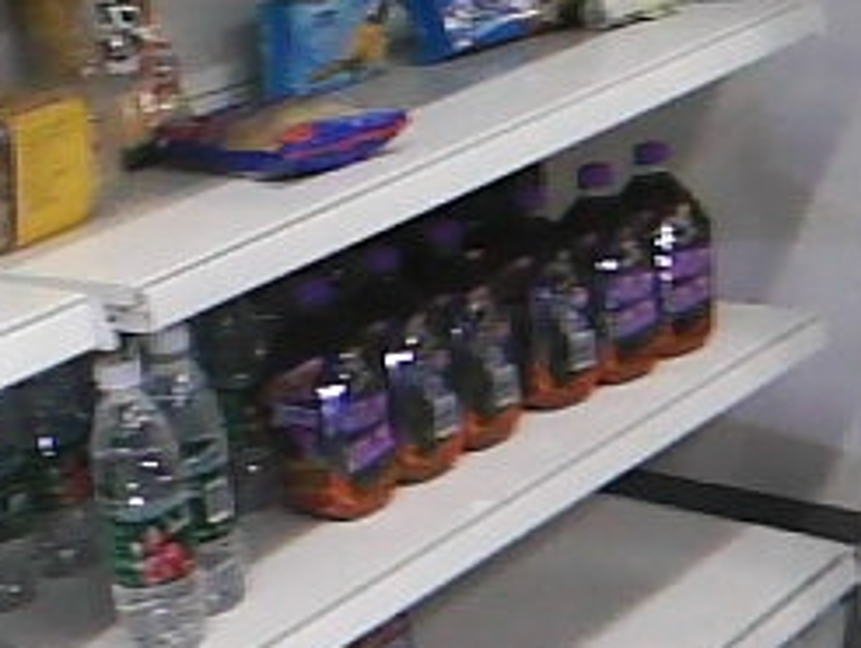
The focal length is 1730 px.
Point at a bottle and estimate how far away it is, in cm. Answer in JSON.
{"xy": [138, 453], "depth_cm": 108.4}
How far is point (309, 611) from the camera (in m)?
1.188
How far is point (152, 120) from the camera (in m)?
1.329
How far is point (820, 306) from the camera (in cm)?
174.9
